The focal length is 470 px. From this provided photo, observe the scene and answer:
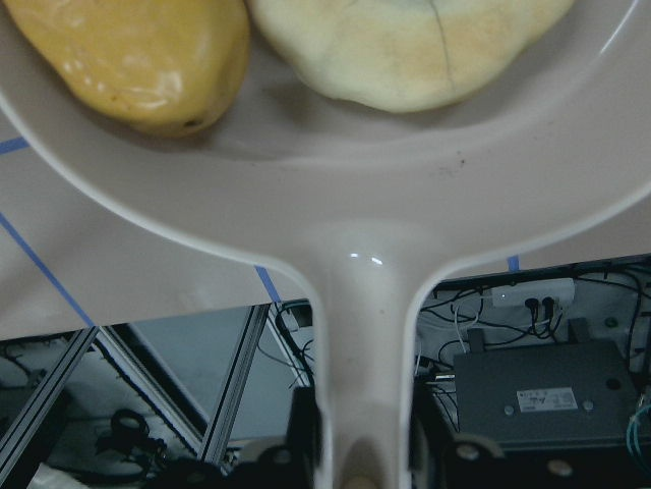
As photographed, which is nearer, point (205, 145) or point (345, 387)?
point (345, 387)

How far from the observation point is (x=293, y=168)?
182mm

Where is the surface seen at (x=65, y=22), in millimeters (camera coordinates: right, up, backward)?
(-81, 69, -146)

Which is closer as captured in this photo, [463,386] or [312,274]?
[312,274]

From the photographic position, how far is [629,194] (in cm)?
12.6

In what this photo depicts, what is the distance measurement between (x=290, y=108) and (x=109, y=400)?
2193 millimetres

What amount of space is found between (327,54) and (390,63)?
2.2cm

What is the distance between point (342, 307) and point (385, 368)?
21 millimetres

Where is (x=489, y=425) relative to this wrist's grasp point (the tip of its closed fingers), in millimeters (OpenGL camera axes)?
(396, -391, -1022)

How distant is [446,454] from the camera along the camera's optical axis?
0.374 feet

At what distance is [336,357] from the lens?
135mm

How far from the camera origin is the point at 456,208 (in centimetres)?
15.0

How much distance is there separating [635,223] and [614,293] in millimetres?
1037

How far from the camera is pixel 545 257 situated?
413mm

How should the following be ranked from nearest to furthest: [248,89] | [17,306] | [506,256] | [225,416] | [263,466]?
[263,466] < [506,256] < [248,89] < [17,306] < [225,416]

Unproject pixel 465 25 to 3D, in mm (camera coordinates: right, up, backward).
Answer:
(47, 74, -159)

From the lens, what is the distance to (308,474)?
0.111 m

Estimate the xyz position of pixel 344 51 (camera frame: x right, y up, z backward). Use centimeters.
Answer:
(0.6, 6.8, -16.5)

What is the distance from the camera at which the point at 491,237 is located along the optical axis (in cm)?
13.5

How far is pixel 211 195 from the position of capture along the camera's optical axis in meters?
0.157

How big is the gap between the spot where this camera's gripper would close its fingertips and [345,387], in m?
0.032

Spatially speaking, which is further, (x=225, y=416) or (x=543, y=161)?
(x=225, y=416)

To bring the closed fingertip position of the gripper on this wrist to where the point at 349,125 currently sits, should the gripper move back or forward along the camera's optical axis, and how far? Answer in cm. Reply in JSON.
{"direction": "forward", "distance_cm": 1.9}

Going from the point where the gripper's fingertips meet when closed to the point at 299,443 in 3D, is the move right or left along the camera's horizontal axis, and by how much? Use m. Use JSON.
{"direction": "left", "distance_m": 0.019}

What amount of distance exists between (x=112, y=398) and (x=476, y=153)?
220.1cm

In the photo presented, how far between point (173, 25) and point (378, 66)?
2.74 inches

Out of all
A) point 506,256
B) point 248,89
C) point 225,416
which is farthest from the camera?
point 225,416
